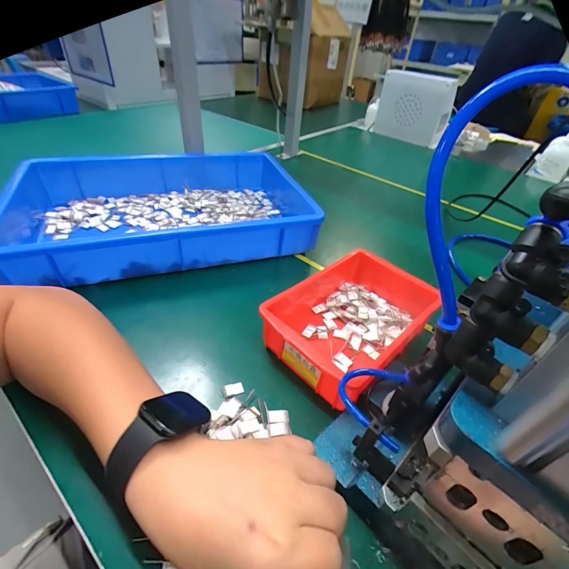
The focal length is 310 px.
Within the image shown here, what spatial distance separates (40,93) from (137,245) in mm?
719

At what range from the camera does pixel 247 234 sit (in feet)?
1.44

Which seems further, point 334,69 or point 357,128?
point 334,69

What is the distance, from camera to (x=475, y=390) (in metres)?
0.14

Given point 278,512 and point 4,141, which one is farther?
point 4,141

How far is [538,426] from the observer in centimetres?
11.1

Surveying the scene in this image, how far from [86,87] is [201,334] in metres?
0.95

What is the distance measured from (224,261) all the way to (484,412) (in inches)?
15.30

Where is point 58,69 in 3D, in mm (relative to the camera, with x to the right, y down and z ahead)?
(-701, -666, 973)

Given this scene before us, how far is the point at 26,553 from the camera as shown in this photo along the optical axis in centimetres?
36.7

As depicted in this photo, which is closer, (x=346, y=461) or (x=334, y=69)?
(x=346, y=461)

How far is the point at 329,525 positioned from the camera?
20.2 centimetres

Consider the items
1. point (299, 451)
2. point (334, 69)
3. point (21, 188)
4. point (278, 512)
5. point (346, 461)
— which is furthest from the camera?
point (334, 69)

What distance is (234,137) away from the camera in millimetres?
1108

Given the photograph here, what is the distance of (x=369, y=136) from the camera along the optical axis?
1.20 metres

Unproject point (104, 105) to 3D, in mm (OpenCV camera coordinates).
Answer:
(-531, -529, 925)

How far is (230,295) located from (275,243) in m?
0.11

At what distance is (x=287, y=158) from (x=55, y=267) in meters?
0.66

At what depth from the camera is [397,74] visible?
1034 mm

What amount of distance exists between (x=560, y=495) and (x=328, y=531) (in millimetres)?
138

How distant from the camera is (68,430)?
0.27 metres

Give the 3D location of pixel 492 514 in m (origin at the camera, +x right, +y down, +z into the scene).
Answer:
(0.104, 0.115, 0.157)

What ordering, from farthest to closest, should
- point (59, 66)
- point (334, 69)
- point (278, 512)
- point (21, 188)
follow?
point (334, 69), point (59, 66), point (21, 188), point (278, 512)
